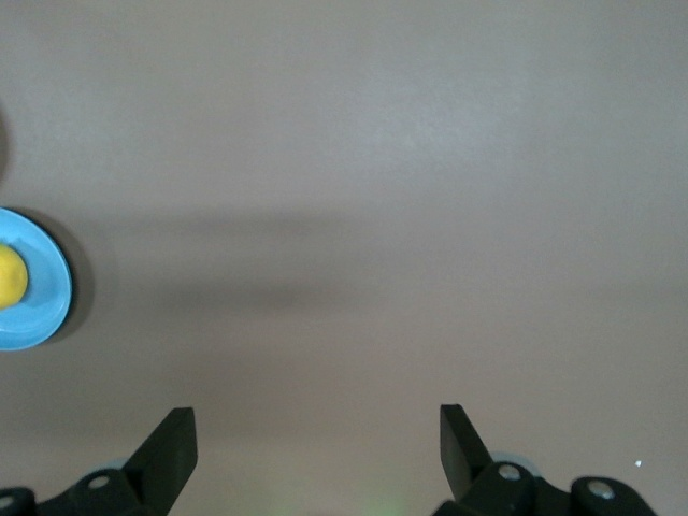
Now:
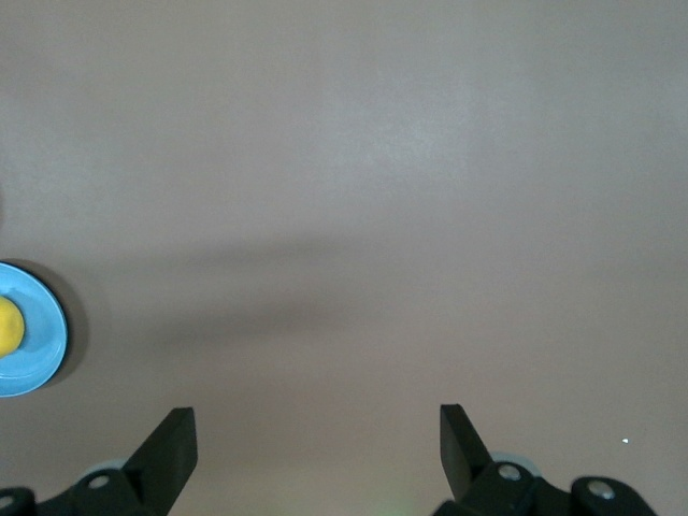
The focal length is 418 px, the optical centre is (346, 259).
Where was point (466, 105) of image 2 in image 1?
[521, 93]
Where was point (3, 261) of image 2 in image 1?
[10, 209]
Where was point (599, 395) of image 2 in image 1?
[617, 414]
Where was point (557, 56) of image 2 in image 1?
[629, 48]
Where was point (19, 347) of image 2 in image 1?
[21, 301]
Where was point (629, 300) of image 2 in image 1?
[665, 320]
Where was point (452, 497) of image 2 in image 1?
on the gripper
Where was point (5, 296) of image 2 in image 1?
[10, 245]
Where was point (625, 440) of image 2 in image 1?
[637, 462]
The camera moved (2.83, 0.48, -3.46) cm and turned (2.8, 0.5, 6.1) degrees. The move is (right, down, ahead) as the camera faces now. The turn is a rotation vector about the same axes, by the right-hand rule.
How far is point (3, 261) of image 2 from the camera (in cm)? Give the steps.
Same point in image 1: (10, 209)
Lens distortion: small
With the camera's turn undone = (10, 209) rotated by (-2.8, -0.5, -6.1) degrees = (2, 266)
Shift in y = 266 - 261 = 5 px, too small to triangulate
Depth by eye ~ 58.0 cm
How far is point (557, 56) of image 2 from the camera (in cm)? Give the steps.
Same point in image 1: (629, 48)
Lens distortion: small
With the camera's turn undone = (629, 48) rotated by (-2.8, -0.5, -6.1) degrees = (595, 47)
Shift in x = 595 - 557 = 38 px
Pixels from centre = 595 - 346 = 249 px
Depth = (focal length * move right - pixels from centre * move ahead) / shift = (418 * 2.83 - 249 * (-3.46)) / 38 = (1182.94 - (-861.54)) / 38 = 2044.48 / 38 = 53.8 cm
